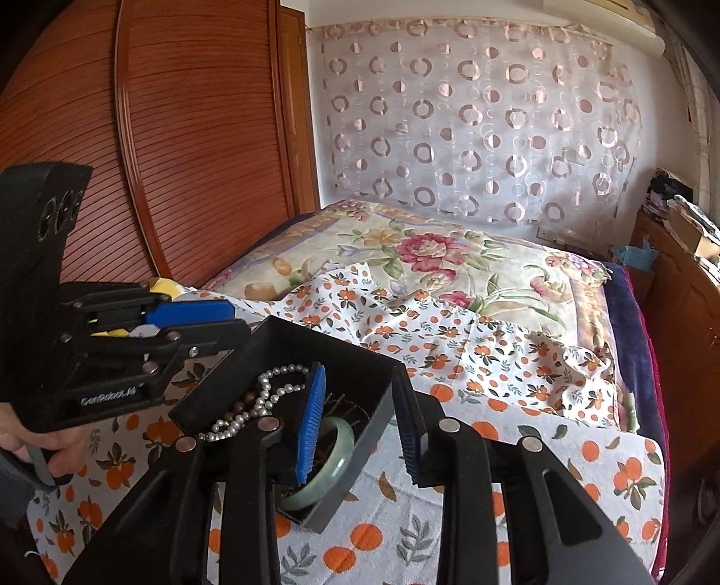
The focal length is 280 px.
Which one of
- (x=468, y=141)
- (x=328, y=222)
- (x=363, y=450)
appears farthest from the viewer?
(x=468, y=141)

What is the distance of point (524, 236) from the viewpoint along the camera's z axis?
1.67 metres

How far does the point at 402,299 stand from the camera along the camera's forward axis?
75.0cm

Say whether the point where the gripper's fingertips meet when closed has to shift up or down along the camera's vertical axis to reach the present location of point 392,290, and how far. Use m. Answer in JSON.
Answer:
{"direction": "up", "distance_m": 0.076}

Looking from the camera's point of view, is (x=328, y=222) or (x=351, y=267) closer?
(x=351, y=267)

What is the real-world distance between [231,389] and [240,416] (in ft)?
0.08

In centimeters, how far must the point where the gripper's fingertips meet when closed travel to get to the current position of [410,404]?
3.9

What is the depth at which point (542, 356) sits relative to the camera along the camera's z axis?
55.8cm

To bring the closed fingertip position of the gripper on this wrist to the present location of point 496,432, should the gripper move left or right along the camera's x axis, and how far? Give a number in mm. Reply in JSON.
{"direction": "right", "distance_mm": 112}

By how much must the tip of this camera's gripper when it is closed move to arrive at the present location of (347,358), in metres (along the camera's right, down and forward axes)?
(-0.010, 0.006, 0.080)

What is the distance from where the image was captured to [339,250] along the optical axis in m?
1.02

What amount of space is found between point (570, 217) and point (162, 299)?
207.4 centimetres

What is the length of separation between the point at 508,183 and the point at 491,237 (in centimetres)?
80.5

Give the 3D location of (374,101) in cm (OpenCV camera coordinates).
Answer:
(11.2, -144.6, 159.6)

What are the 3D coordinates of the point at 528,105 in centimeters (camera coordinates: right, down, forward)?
(105.2, -122.5, 113.9)

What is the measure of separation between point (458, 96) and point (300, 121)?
1.17m

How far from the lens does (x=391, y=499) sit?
159 millimetres

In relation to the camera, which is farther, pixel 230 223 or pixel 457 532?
pixel 230 223

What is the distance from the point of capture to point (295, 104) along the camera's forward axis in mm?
1653

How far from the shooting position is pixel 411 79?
4.551 feet

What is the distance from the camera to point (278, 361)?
0.829ft

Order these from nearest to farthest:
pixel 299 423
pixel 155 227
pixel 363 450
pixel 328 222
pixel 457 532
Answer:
pixel 457 532 → pixel 299 423 → pixel 363 450 → pixel 155 227 → pixel 328 222

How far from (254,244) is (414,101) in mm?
1429

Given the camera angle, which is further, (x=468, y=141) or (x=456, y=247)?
(x=468, y=141)

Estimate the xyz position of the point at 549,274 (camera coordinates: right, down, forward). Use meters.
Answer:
(0.697, -0.107, 0.836)

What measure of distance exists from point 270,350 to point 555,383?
1.940ft

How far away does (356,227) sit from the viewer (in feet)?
3.83
